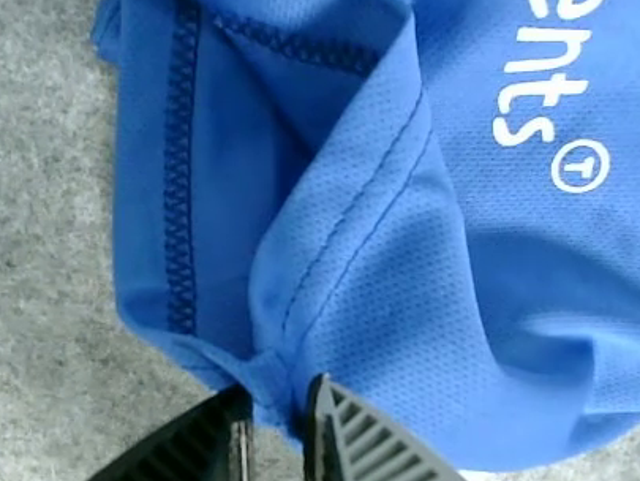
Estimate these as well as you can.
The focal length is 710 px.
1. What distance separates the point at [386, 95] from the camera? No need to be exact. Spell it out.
six inches
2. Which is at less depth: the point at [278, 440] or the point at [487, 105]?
the point at [487, 105]
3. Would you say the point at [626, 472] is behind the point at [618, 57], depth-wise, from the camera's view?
yes
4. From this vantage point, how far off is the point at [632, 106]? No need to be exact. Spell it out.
seven inches
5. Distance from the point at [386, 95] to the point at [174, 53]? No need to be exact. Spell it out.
two inches
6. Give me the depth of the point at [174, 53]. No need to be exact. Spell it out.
seven inches
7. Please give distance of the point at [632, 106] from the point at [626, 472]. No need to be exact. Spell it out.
five inches
